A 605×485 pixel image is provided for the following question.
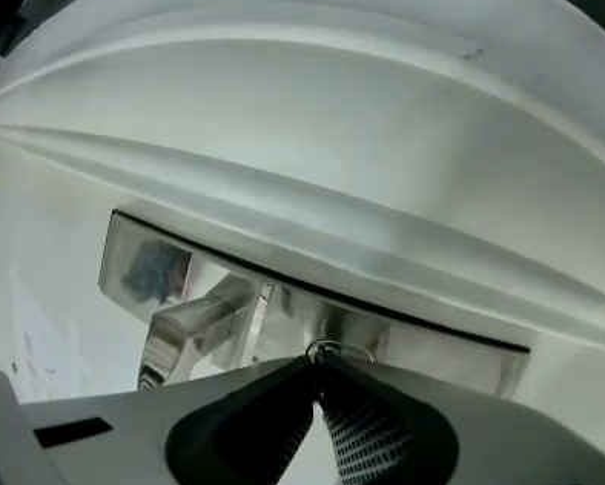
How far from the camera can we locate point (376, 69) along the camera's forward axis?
0.083 m

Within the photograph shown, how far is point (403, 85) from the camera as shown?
0.081 m

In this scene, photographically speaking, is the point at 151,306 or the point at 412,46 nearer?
the point at 412,46

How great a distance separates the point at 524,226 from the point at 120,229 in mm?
264

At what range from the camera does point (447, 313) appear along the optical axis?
120 mm

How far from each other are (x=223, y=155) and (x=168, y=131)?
1.69 inches

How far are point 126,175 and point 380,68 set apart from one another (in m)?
0.160

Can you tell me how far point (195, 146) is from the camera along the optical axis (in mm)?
116

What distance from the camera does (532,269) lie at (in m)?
0.082

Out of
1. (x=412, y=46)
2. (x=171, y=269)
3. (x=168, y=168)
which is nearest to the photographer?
(x=412, y=46)

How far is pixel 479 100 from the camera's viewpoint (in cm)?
7.3

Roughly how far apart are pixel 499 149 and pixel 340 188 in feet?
0.240

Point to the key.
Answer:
(330,352)

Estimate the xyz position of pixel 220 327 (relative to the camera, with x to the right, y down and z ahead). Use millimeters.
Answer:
(-45, 46, 118)

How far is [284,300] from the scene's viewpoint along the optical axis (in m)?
0.130

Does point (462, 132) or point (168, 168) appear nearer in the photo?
point (462, 132)

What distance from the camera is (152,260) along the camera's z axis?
0.510 feet

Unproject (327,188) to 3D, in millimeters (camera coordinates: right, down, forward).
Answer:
(11, -25, 102)
